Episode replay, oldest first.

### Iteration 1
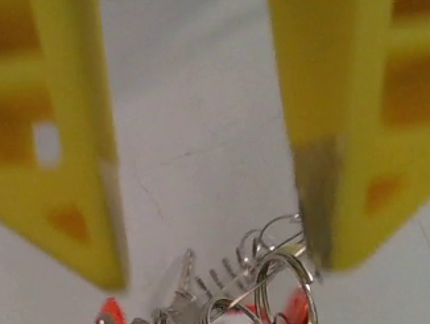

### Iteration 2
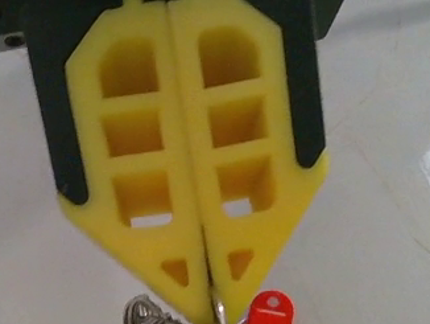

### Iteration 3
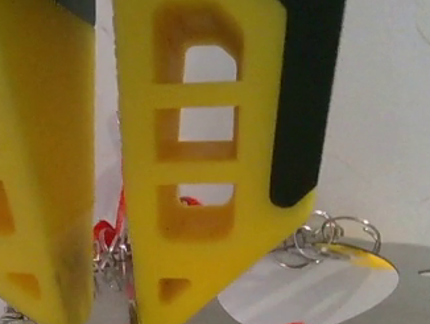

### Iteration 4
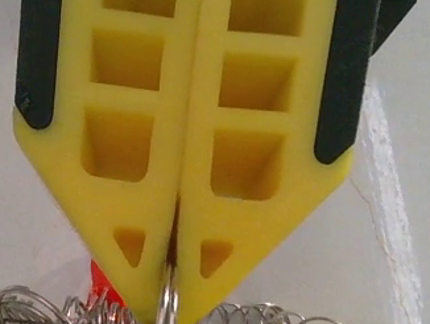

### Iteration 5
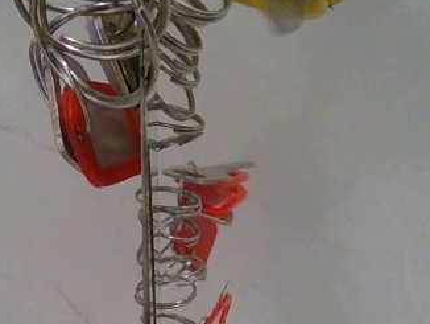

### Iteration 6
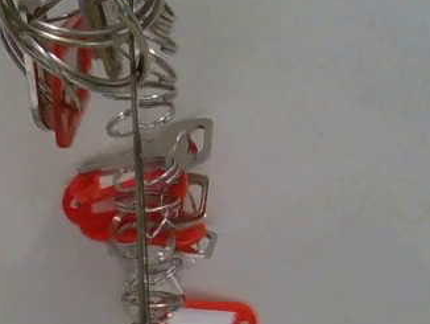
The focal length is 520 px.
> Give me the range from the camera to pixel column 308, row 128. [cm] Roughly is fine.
20
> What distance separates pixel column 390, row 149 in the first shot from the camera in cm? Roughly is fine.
7
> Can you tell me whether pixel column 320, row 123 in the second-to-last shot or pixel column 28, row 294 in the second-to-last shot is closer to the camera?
pixel column 320, row 123 in the second-to-last shot
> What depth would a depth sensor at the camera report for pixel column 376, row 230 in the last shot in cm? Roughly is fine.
22
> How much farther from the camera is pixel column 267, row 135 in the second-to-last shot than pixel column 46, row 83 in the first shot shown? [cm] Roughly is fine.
23
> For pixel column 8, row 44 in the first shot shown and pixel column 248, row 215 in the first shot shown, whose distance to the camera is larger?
pixel column 248, row 215 in the first shot shown
